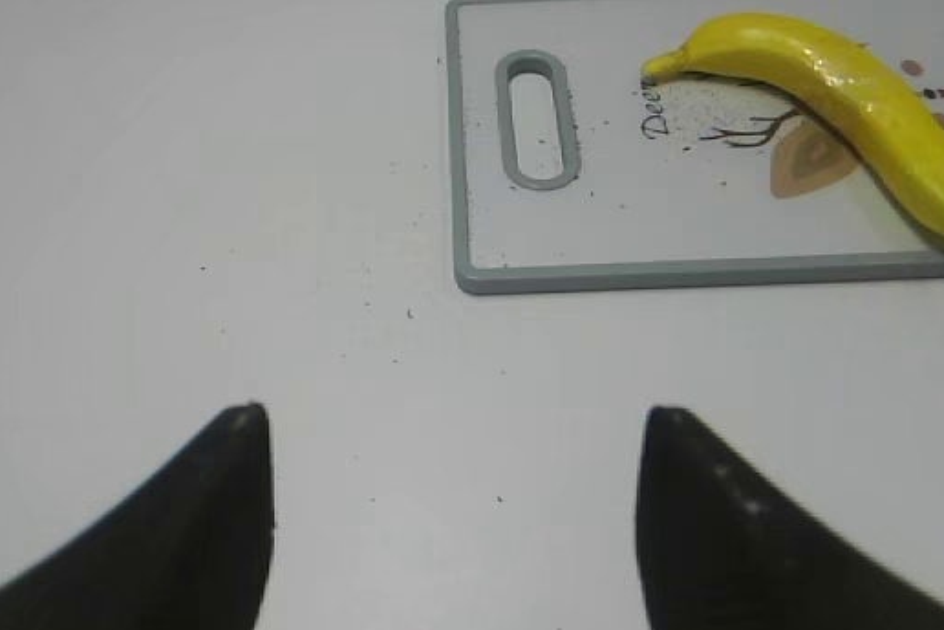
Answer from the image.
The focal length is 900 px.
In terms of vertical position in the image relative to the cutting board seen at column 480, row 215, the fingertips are further down.
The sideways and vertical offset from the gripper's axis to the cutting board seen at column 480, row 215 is 1.6 centimetres right and 7.3 centimetres down.
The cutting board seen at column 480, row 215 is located 32.6 centimetres from the end effector's fingertips.
